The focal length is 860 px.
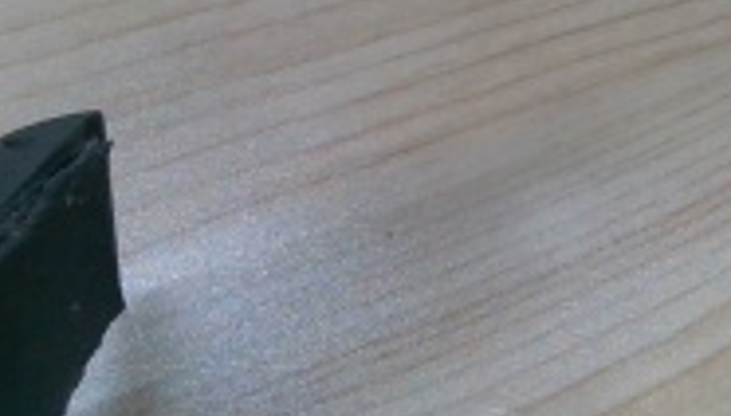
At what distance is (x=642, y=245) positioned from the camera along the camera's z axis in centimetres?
14.1

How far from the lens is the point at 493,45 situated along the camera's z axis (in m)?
0.15

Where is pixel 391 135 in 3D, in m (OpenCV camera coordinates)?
(0.004, -0.012, 0.142)

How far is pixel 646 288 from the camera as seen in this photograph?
138 mm

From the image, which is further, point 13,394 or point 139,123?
point 139,123

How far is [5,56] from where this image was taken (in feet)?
0.45

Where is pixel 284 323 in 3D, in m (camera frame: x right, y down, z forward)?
(-0.012, 0.017, 0.129)

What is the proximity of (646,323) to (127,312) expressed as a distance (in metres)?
0.08

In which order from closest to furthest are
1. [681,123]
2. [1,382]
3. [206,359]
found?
1. [1,382]
2. [206,359]
3. [681,123]

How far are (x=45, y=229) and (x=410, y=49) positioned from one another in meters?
0.08

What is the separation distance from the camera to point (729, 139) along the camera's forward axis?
15.0 centimetres

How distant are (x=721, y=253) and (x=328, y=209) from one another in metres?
0.07

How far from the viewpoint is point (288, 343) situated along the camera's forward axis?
12.8cm

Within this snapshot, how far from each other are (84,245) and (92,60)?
6.0 centimetres

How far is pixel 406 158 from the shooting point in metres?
0.14

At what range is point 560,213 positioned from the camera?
14.1 cm

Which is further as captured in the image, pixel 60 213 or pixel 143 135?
pixel 143 135

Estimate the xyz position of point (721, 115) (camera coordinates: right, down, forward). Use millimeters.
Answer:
(63, -17, 151)

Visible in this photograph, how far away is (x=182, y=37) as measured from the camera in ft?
0.47

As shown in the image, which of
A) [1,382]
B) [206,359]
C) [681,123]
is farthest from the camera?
[681,123]

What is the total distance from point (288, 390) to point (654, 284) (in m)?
0.06
